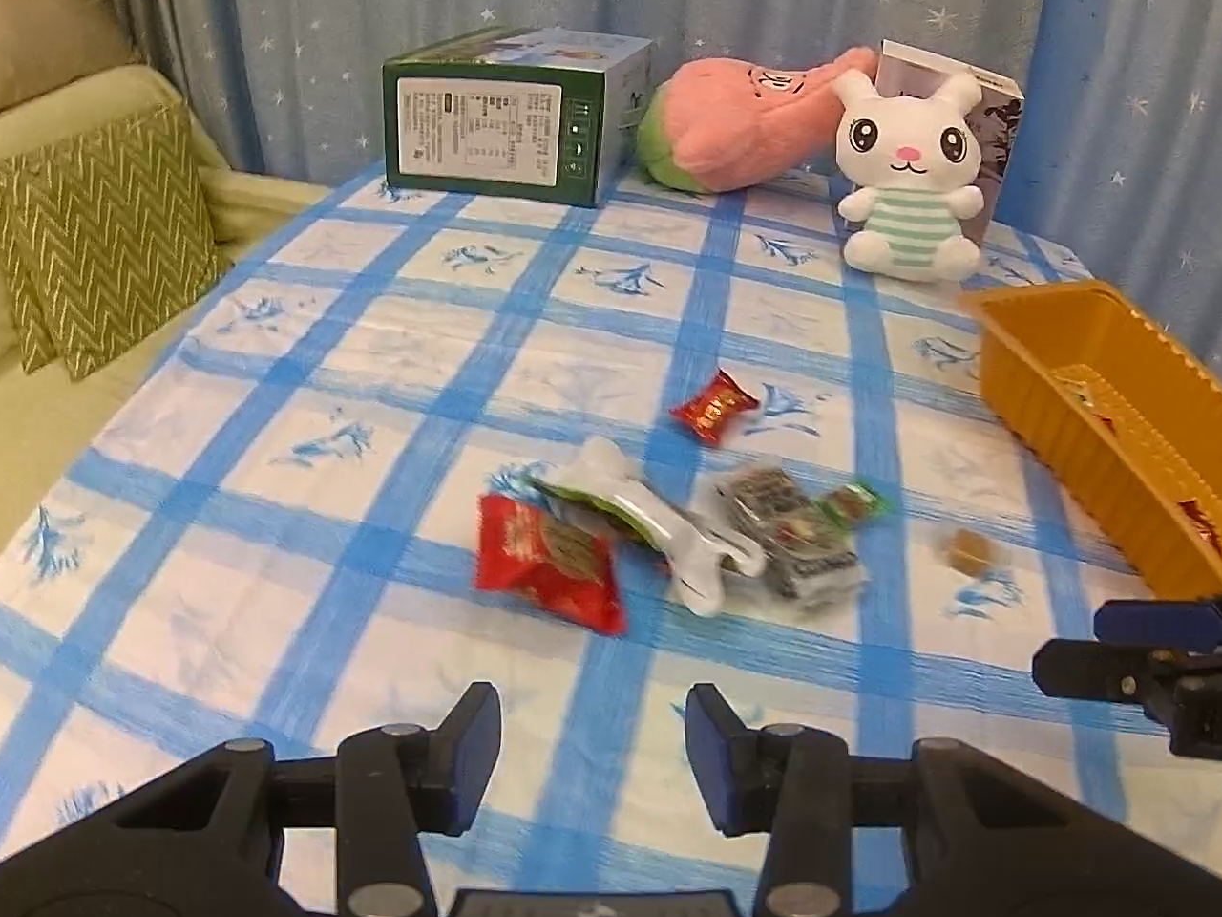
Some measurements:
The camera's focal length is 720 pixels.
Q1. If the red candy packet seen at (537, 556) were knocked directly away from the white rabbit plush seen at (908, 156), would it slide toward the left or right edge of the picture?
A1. left

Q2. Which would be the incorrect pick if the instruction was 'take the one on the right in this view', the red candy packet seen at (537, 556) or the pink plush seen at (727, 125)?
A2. the red candy packet

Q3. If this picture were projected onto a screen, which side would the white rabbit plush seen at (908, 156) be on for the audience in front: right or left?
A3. right

